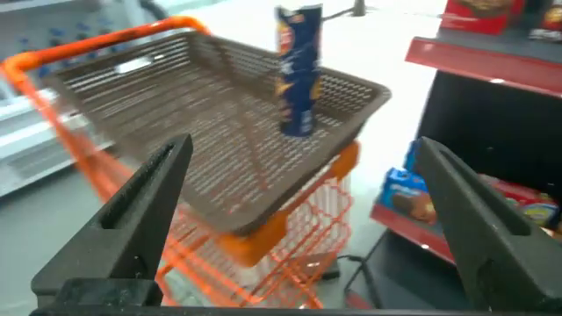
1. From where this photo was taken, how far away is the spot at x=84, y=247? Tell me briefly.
That's 73 millimetres.
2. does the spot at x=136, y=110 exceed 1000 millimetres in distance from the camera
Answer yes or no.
No
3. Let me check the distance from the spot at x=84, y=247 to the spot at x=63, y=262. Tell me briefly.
approx 5 millimetres
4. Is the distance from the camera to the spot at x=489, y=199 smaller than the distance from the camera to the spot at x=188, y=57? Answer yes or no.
Yes
